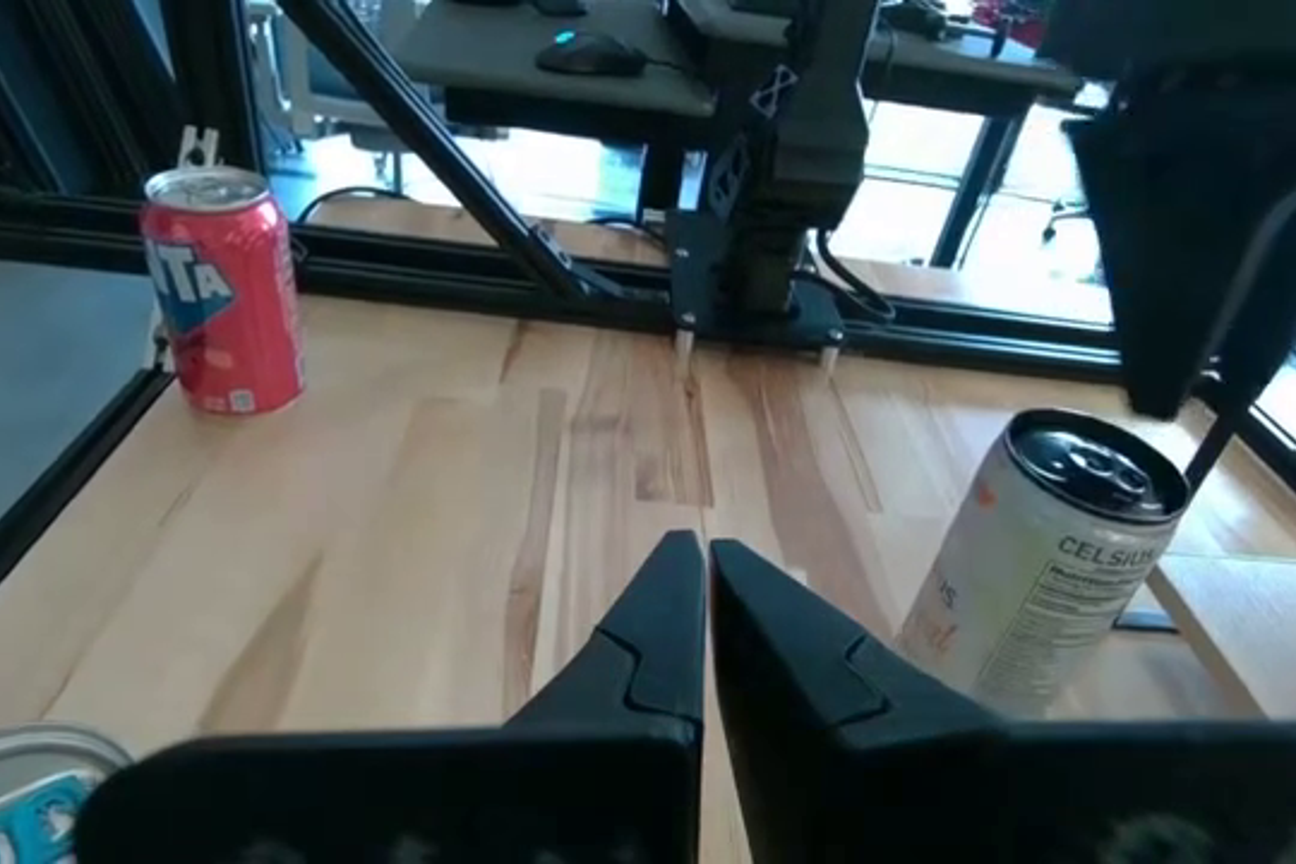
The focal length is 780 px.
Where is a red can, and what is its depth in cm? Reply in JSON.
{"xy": [214, 224], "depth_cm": 36.9}
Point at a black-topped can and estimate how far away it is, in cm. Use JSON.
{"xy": [1057, 538], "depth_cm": 22.4}
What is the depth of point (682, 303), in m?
0.565
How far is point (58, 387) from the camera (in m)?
0.436
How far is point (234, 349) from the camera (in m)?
0.402
